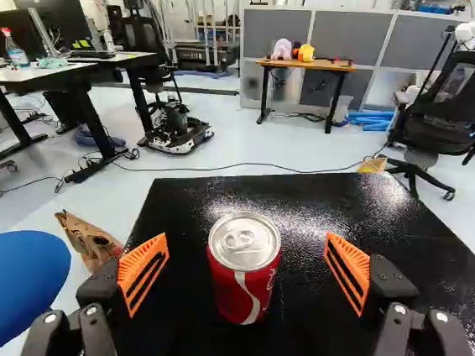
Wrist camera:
To grasp the red drink can, the gripper must open about 4.9 cm.
The brown bag @ [96, 245] appears at a camera distance of 83.4 cm.
The camera is separated from the red drink can by 15.0 cm.
